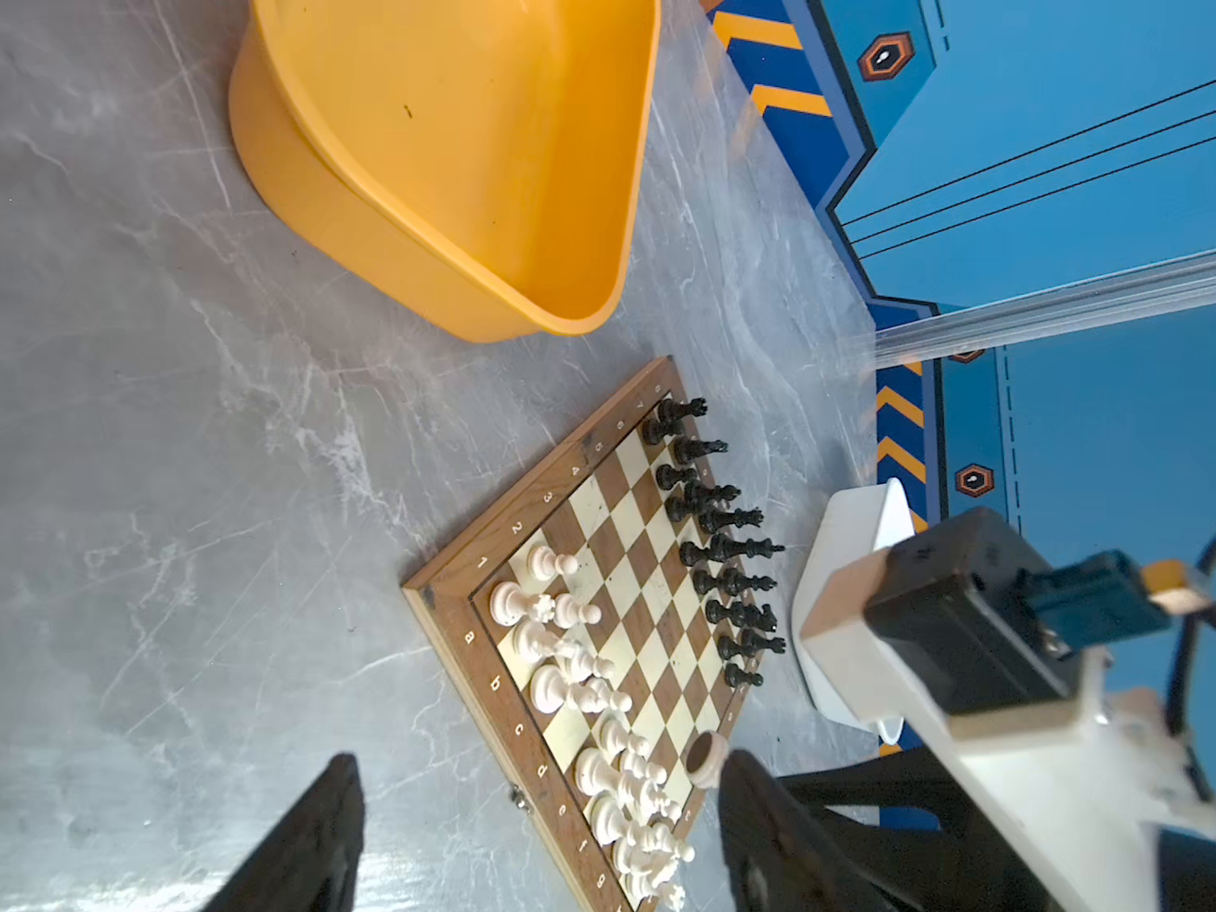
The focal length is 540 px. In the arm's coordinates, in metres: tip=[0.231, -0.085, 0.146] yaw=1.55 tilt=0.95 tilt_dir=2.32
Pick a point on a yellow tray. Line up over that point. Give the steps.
Yellow tray: pixel (437, 132)
Going straight down, the gripper lands at: (257, 671)
Error right in the image ≈ 0.062 m
Error up in the image ≈ 0.223 m
Image right, in the arm's axes = (cos(yaw), sin(yaw)) = (cos(1.55), sin(1.55)) = (0.021, 1.000)
Image up, in the arm's axes = (-sin(yaw), cos(yaw)) = (-1.000, 0.021)
Move = error right · image right + error up · image up = 0.062 · (0.021, 1.000) + 0.223 · (-1.000, 0.021) = (-0.222, 0.067) m
New position = tip + move = (0.231, -0.085) + (-0.222, 0.067) = (0.009, -0.018) m
Length of the move = √((-0.222)² + 0.067²) = 0.232 m
Lined up before moving (within 0.02 m)? 0.232 ≥ 0.02, so no
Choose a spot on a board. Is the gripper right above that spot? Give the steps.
Board: pixel (588, 501)
Going straight down, the gripper lands at: (257, 671)
Error right in the image ≈ 0.157 m
Error up in the image ≈ 0.064 m
Image right, in the arm's axes = (cos(yaw), sin(yaw)) = (cos(1.55), sin(1.55)) = (0.021, 1.000)
Image up, in the arm's axes = (-sin(yaw), cos(yaw)) = (-1.000, 0.021)
Move = error right · image right + error up · image up = 0.157 · (0.021, 1.000) + 0.064 · (-1.000, 0.021) = (-0.061, 0.158) m
New position = tip + move = (0.231, -0.085) + (-0.061, 0.158) = (0.170, 0.073) m
Length of the move = √((-0.061)² + 0.158²) = 0.169 m
Lined up (within 0.02 m)? 0.169 ≥ 0.02, so no
